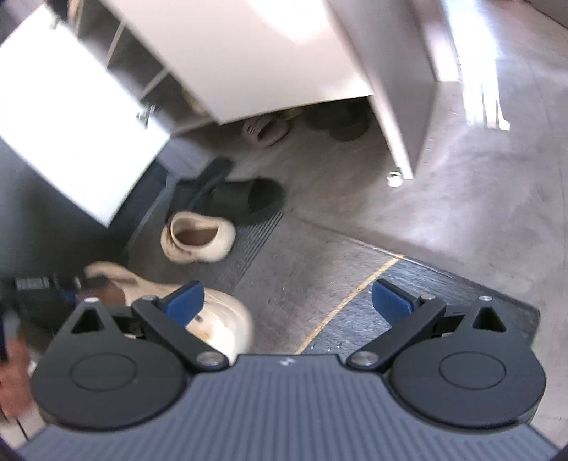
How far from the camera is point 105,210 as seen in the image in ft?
2.285

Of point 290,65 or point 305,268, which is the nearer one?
point 290,65

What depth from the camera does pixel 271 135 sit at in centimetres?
75.7

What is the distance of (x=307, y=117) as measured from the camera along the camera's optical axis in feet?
2.236

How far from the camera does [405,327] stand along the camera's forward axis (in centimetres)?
7.1

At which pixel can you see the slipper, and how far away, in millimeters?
[245, 202], 565 millimeters

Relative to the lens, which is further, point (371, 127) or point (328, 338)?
point (371, 127)

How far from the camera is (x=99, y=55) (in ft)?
1.723

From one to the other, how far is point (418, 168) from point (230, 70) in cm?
37.4

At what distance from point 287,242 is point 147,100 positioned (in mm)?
668

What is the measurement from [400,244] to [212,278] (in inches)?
16.12

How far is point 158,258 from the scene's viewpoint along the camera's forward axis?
794 mm

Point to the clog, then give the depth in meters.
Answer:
(199, 241), 0.589 meters

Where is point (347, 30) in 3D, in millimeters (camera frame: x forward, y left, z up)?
(238, -69, 242)

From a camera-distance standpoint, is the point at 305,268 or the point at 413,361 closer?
the point at 413,361

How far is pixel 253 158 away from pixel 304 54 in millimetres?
532

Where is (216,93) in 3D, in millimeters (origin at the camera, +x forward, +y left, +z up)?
(438, 139, 269)

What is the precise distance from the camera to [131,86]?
640 mm

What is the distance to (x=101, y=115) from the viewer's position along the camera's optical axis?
605mm
